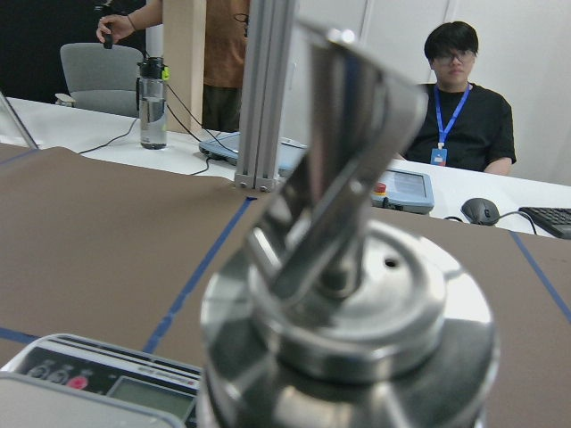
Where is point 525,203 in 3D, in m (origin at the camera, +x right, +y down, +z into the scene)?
(0.616, -0.023, 1.061)

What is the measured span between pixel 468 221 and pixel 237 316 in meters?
0.877

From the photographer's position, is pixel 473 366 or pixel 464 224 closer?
pixel 473 366

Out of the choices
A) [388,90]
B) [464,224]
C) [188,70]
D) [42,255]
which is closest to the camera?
[388,90]

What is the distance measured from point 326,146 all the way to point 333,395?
0.076m

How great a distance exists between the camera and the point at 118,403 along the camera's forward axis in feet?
0.819

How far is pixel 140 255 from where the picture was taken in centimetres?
45.7

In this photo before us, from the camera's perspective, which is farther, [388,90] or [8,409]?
[8,409]

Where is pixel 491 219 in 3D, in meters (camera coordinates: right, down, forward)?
(0.445, 0.015, 0.898)

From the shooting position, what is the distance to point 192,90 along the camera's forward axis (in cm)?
128.5

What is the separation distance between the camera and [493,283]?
19.29 inches

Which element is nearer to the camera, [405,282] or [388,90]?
[388,90]

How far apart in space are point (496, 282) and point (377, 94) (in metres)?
0.458

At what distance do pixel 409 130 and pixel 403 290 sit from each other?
57 mm

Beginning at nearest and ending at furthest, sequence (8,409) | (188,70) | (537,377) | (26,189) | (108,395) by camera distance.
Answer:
1. (8,409)
2. (108,395)
3. (537,377)
4. (26,189)
5. (188,70)

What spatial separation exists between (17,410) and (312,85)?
0.814 ft

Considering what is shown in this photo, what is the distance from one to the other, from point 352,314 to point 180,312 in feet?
0.903

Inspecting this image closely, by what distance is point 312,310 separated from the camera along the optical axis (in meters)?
0.140

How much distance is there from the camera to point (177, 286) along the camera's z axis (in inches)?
16.24

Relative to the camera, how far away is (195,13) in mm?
1206

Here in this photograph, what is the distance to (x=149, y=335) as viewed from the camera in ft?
1.137

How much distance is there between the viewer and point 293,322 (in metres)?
0.136

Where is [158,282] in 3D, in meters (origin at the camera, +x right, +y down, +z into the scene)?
(-0.129, 0.070, 0.417)
